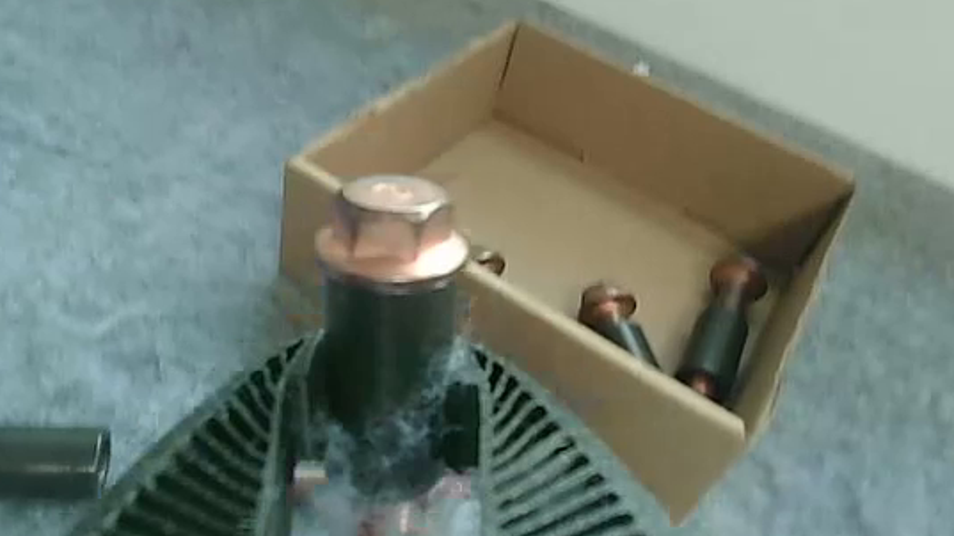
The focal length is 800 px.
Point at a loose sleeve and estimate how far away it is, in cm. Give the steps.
Position in the image: (29, 460)
Opposite edges: (27, 498), (30, 424)
Size in the image = √((30 − 27)² + (498 − 424)²) = 74 px
Real size ≈ 1.8 cm
Distance = focal length × real size ÷ size in the image = 800 × 1.8 ÷ 74 = 19.5 cm
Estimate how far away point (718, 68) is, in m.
0.46
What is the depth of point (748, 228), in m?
0.33
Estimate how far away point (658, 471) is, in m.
0.22
